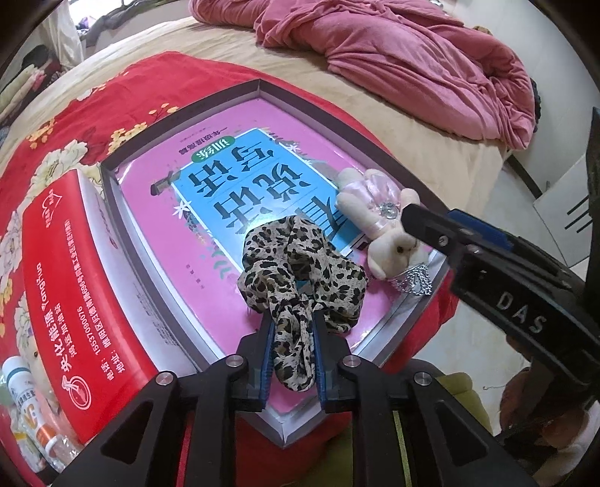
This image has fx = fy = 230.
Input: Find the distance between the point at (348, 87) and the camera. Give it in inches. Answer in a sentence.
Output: The point at (348, 87) is at a depth of 12.1 inches.
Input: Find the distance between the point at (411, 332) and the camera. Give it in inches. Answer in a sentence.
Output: The point at (411, 332) is at a depth of 6.5 inches.
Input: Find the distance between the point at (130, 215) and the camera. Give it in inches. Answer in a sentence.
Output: The point at (130, 215) is at a depth of 7.0 inches.
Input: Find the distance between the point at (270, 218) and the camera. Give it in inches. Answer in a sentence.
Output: The point at (270, 218) is at a depth of 7.3 inches.
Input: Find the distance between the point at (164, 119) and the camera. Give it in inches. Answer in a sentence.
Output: The point at (164, 119) is at a depth of 7.7 inches.
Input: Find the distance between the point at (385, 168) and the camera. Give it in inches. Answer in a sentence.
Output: The point at (385, 168) is at a depth of 8.0 inches.
